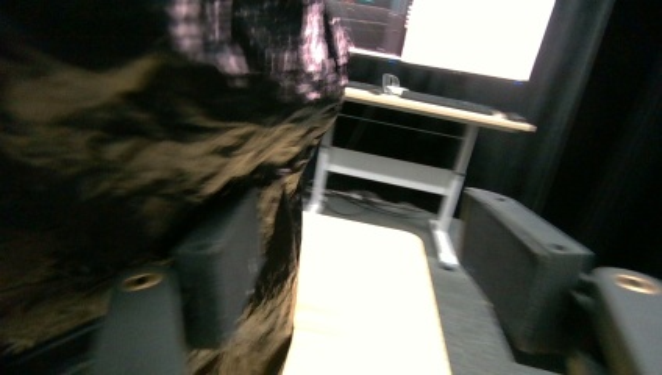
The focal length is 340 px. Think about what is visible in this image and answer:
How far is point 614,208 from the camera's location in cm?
100.8

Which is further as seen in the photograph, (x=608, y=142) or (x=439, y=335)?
(x=608, y=142)

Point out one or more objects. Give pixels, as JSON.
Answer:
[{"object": "film", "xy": [270, 222]}]

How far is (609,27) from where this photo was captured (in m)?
0.939

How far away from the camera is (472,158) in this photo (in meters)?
1.957

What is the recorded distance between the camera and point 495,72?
1.533m

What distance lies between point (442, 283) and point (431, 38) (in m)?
1.140

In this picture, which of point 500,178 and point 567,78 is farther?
point 500,178

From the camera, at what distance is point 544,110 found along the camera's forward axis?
1.799m

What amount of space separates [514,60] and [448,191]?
0.692 meters

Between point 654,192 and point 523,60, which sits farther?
point 523,60

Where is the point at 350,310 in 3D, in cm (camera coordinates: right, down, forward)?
(2.2, 13.5, 37.2)

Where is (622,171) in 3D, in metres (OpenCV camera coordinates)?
(0.853, -0.047, 0.984)

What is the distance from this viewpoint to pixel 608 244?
3.416 feet

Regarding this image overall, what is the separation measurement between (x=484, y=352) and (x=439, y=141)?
1100 mm

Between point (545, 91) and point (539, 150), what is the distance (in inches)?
12.52

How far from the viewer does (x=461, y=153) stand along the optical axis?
5.708 feet

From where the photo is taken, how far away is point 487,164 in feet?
6.398
